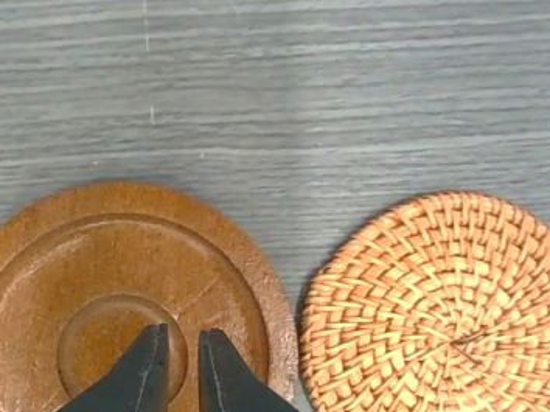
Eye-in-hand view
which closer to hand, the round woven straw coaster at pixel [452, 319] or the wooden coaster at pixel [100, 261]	The wooden coaster.
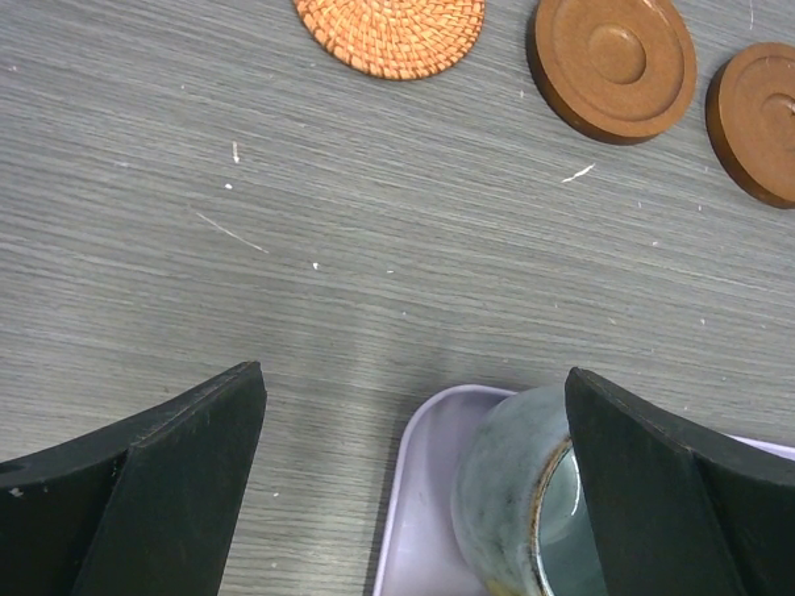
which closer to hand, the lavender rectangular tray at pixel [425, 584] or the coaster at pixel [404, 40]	The lavender rectangular tray.
